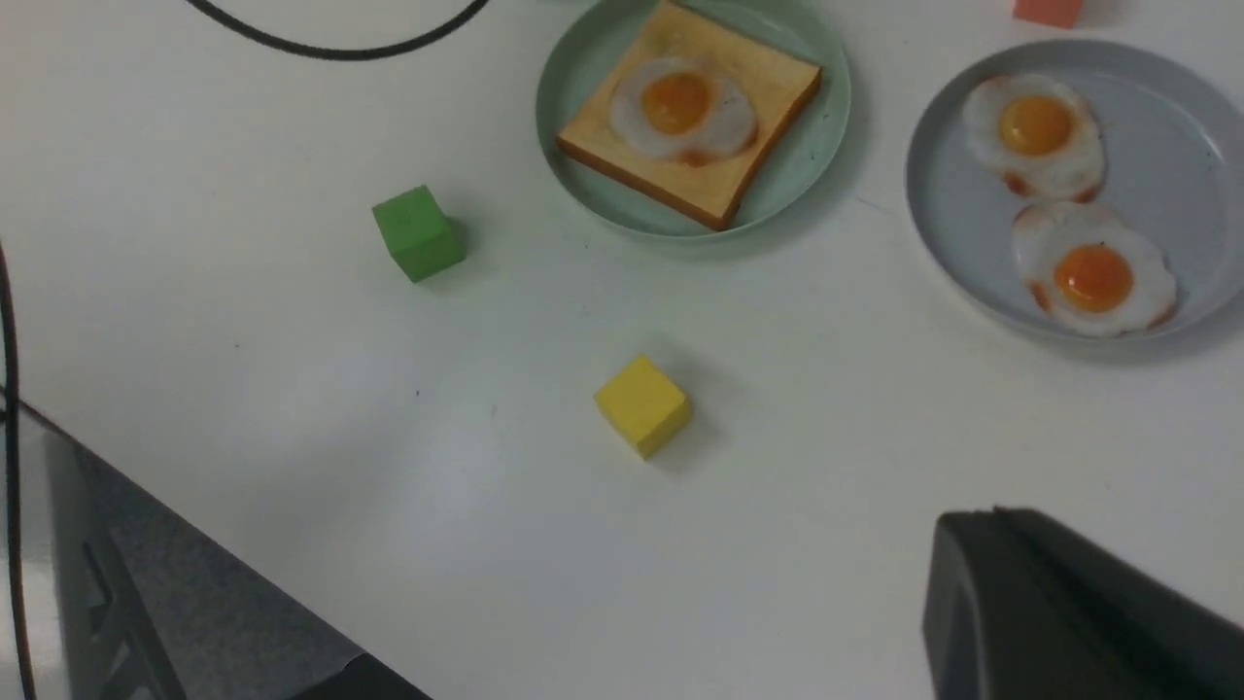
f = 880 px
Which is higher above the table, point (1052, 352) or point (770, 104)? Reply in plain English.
It's point (770, 104).

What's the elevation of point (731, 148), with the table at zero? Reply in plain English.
It's 21 millimeters up.

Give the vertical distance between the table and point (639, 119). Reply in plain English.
Its height is 22 millimeters.

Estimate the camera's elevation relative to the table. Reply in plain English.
The camera is at 452 millimeters.

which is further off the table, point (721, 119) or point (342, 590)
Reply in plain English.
It's point (721, 119).

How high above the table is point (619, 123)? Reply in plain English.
Its height is 21 millimeters.

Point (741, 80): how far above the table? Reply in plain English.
It's 19 millimeters up.

